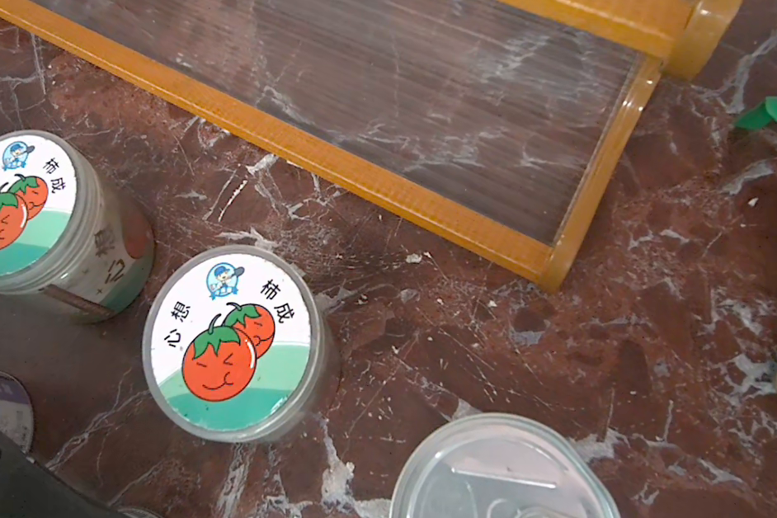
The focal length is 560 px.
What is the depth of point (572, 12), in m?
0.20
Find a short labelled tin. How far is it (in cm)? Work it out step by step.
Location: (241, 350)
Edge pixels: (183, 265), (286, 431)
Apparent size = √((286 - 183)² + (431 - 265)²) = 195 px
True size ≈ 8.7 cm
Distance from the camera = focal length · true size / apparent size = 560 · 8.7 / 195 = 25.0 cm
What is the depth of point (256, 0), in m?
0.42
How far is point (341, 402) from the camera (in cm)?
32.2
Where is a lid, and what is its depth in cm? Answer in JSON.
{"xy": [505, 512], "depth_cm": 18.8}
